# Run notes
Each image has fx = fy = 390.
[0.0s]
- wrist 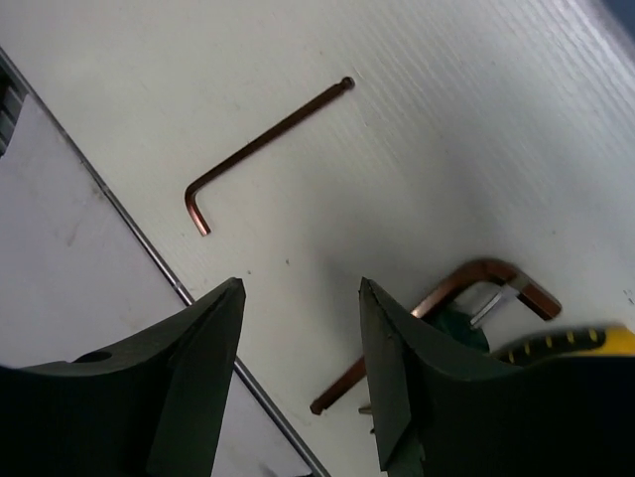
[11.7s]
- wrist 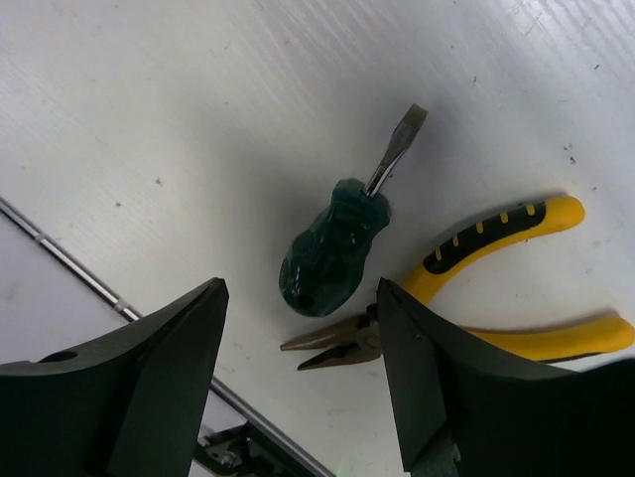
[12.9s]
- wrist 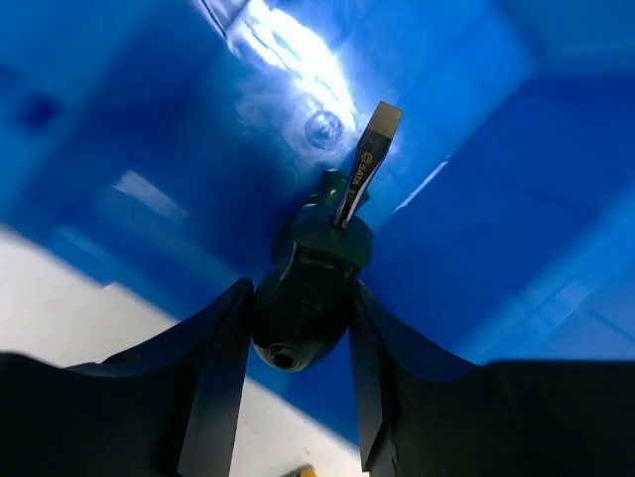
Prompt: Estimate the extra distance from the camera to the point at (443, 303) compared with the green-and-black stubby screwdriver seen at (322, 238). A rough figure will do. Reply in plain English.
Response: With the green-and-black stubby screwdriver seen at (322, 238) set to zero depth, the point at (443, 303) sits at 3 centimetres.

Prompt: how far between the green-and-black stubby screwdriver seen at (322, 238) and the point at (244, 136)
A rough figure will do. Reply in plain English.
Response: The distance of the green-and-black stubby screwdriver seen at (322, 238) from the point at (244, 136) is about 10 centimetres.

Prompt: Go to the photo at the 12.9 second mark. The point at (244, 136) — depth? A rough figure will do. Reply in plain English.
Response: Along the camera's viewing axis, the point at (244, 136) is 20 centimetres out.

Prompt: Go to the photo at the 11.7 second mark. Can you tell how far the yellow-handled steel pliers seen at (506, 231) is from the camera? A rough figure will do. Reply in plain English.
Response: The estimated depth of the yellow-handled steel pliers seen at (506, 231) from the camera is 14 centimetres.

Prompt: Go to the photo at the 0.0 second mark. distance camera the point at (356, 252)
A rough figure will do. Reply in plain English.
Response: Along the camera's viewing axis, the point at (356, 252) is 22 centimetres out.

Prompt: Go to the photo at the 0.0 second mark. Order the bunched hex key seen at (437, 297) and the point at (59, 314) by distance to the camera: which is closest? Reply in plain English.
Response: In the comparison between the bunched hex key seen at (437, 297) and the point at (59, 314), the closer to the camera is the bunched hex key seen at (437, 297).

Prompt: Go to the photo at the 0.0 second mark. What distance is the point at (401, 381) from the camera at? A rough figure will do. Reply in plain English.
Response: The range from the camera to the point at (401, 381) is 8 centimetres.

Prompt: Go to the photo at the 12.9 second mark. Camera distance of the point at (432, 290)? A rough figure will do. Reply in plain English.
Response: The z-distance from the camera to the point at (432, 290) is 17 centimetres.

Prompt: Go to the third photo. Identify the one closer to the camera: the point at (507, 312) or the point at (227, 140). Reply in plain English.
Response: From the camera's viewpoint, the closer of the point at (507, 312) and the point at (227, 140) is the point at (507, 312).

